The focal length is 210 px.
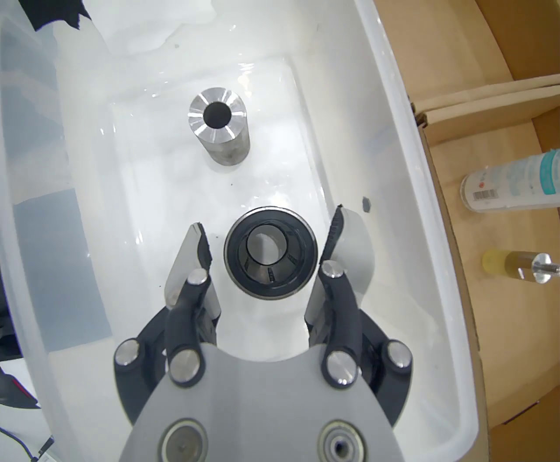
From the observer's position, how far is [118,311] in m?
0.174

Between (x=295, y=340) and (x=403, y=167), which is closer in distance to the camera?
(x=403, y=167)

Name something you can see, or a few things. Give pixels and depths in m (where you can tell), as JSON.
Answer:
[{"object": "steel sleeve", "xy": [219, 126], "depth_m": 0.134}, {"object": "bin", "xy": [394, 110], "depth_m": 0.094}, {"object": "black bearing", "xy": [270, 258]}]

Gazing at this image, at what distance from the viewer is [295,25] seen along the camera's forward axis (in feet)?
0.522

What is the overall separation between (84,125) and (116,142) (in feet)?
0.105

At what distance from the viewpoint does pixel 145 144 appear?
0.181m

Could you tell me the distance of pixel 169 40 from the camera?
146mm

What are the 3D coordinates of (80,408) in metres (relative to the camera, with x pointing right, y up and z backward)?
(-0.395, -0.381, -0.376)

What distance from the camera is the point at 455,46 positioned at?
0.630ft

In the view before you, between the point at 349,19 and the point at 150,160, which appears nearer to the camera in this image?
the point at 349,19

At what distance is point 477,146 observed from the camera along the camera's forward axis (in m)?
0.189

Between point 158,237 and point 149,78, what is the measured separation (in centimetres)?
13.9

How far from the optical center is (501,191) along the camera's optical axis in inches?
5.92

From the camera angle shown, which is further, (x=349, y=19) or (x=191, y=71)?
(x=191, y=71)

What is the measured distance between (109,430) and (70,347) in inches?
7.40

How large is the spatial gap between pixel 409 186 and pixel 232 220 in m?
0.133

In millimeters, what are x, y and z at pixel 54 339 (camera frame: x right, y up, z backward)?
(-400, -215, -346)

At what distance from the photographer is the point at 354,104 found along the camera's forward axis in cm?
12.5
